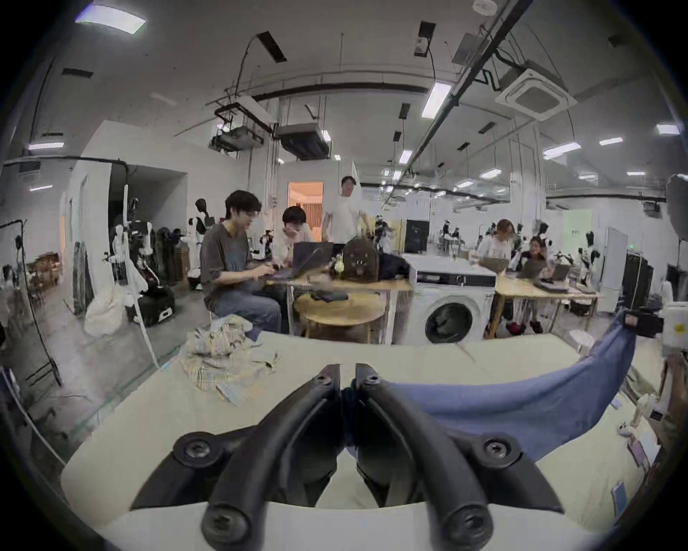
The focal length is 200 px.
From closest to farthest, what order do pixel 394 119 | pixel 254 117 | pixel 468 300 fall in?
pixel 468 300 → pixel 254 117 → pixel 394 119

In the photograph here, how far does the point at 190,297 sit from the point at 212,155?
3.606 meters

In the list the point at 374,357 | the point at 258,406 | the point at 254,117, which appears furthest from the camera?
the point at 254,117

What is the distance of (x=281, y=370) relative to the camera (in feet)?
2.170

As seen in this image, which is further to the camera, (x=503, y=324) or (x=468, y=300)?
(x=503, y=324)

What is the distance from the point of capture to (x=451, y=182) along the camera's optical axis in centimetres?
696.2

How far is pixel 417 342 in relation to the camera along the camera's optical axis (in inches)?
50.24

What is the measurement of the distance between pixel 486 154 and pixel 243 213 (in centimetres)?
826.6

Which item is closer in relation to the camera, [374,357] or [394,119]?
[374,357]

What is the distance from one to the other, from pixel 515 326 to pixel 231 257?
2663 mm

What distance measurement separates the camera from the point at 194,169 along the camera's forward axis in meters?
3.366

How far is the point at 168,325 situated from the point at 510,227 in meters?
4.102

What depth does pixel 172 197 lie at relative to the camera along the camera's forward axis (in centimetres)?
329.9

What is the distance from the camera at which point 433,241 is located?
739.6cm

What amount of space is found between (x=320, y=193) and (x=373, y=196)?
92.03 inches

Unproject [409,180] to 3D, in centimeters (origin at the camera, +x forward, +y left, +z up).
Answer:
(702.8, -247.3, 365.2)

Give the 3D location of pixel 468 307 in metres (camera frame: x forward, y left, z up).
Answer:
(1.170, -0.812, -0.208)

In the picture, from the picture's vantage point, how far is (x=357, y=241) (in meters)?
1.239

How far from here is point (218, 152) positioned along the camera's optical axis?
3979 millimetres

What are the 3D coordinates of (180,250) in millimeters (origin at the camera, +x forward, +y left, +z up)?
(3405, 3471, 534)

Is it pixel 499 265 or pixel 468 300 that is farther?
pixel 499 265

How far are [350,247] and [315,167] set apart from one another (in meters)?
5.379

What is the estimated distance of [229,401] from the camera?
469 mm
